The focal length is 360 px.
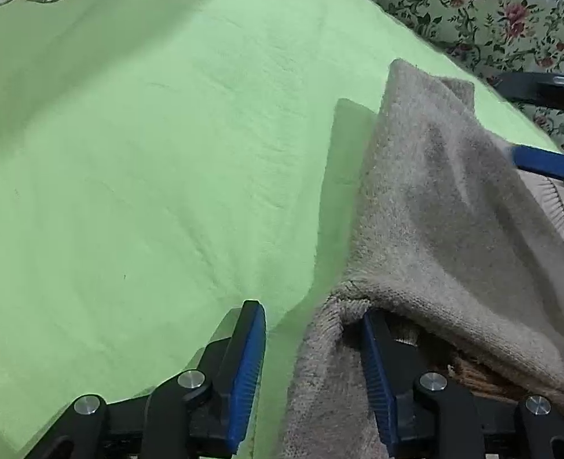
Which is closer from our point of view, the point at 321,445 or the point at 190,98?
the point at 321,445

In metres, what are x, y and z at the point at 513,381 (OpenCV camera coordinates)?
(0.101, 0.069, 0.124)

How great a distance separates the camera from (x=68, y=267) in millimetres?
104

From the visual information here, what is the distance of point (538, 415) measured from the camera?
58mm

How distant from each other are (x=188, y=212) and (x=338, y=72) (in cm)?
16.7

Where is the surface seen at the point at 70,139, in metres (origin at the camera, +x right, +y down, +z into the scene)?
(-0.091, -0.037, 0.130)

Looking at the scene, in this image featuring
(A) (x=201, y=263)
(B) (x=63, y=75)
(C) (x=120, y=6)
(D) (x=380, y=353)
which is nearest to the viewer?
(D) (x=380, y=353)

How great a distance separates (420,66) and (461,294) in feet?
0.85

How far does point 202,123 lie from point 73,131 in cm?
6.2

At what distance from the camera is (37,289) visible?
0.311ft

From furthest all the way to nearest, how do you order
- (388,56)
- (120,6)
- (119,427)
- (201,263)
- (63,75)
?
(388,56) → (120,6) → (63,75) → (201,263) → (119,427)

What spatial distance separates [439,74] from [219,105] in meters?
0.25

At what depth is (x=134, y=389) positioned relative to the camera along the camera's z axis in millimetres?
92

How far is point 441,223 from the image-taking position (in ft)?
0.49

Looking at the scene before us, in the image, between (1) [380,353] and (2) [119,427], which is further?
(1) [380,353]

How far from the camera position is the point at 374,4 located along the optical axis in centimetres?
33.5

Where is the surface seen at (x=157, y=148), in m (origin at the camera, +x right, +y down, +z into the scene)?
(-0.054, -0.034, 0.146)

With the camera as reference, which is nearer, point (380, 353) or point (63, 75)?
point (380, 353)

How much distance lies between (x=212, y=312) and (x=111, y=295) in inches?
1.35

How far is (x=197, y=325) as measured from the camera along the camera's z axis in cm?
11.2

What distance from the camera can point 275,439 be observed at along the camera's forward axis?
99mm

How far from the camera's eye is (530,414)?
0.195 feet
